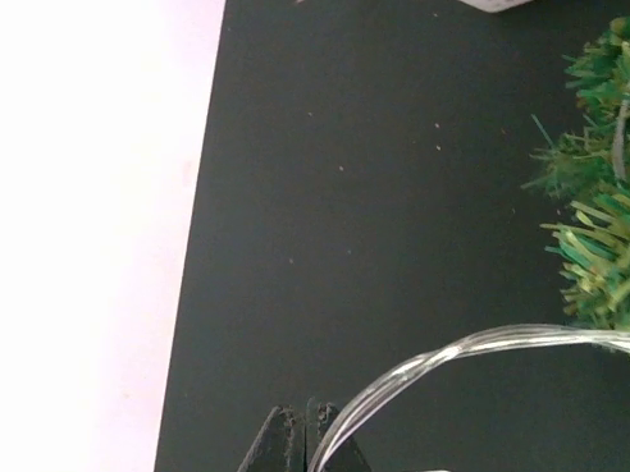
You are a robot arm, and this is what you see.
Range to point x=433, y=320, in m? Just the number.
0.410

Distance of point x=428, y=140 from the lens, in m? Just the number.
0.446

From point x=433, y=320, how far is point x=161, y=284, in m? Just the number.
0.348

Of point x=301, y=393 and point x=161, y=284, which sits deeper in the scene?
point x=161, y=284

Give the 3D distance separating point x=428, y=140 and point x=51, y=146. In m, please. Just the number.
0.373

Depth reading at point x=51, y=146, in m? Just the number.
0.509

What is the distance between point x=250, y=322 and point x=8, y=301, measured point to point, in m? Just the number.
0.239

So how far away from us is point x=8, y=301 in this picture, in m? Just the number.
0.477

